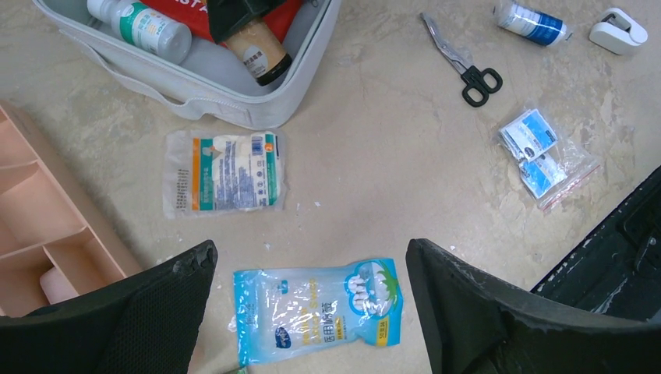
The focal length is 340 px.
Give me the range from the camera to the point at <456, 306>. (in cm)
10.7 centimetres, roughly.
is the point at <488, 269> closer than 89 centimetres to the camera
Yes.
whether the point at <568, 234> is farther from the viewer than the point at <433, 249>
Yes.
